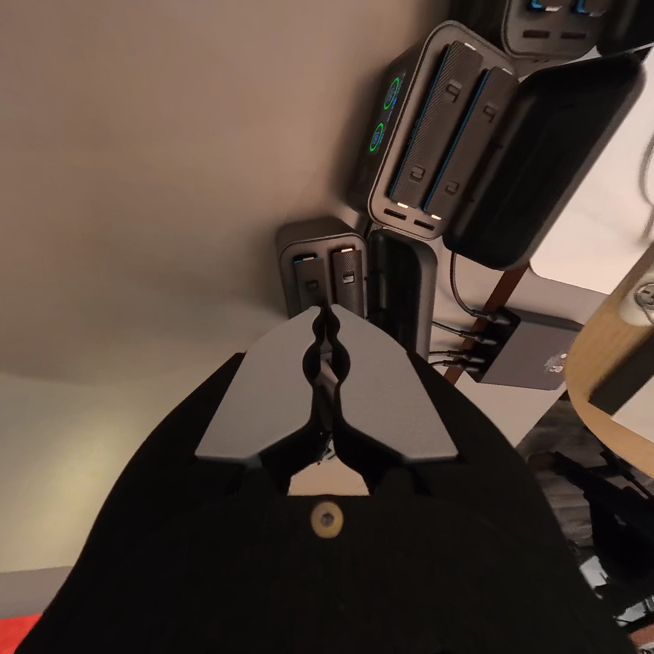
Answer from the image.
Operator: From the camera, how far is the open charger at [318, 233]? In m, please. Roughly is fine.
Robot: 0.14m
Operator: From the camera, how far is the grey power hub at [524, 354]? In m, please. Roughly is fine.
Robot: 0.24m
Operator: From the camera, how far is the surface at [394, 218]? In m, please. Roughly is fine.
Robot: 0.14m
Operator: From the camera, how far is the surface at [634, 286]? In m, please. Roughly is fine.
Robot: 0.12m
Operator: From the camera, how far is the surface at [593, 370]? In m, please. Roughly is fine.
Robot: 0.14m
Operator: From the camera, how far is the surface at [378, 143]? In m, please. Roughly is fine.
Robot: 0.13m
